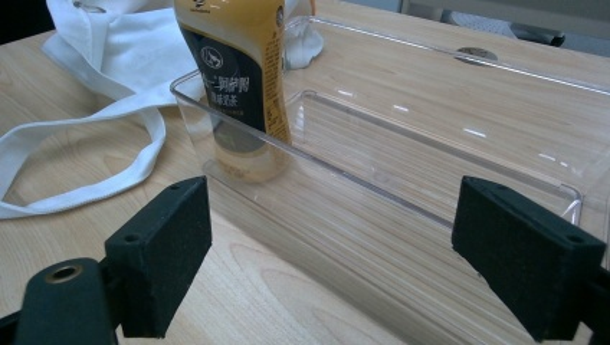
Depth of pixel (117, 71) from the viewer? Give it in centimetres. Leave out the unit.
34.6
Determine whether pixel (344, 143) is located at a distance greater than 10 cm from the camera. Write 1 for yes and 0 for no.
1
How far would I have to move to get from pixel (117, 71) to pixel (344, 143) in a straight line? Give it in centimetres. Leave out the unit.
26.9
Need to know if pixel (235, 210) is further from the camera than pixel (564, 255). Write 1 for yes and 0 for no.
1
